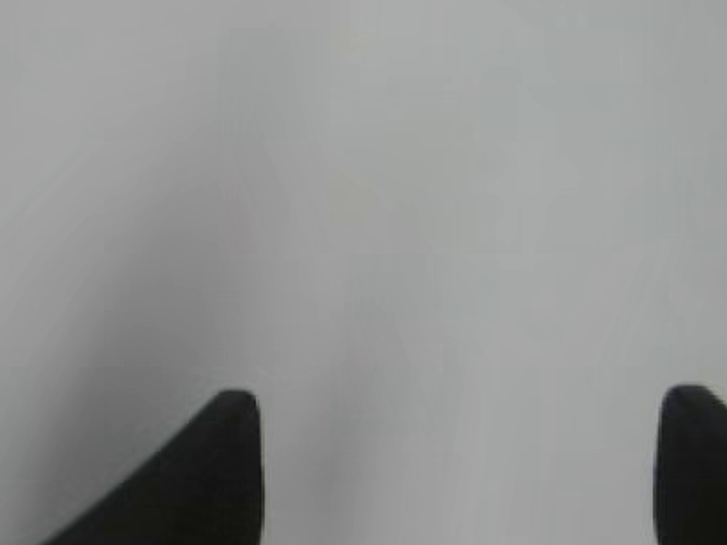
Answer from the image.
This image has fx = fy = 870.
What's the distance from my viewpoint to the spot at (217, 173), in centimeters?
33.5 cm.

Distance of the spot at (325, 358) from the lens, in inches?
12.4 in.

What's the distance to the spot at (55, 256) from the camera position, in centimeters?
31.3 cm.

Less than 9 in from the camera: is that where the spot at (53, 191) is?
Nope.

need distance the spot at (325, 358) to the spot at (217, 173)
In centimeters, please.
8.3 cm.

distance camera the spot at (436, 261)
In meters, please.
0.336 m.

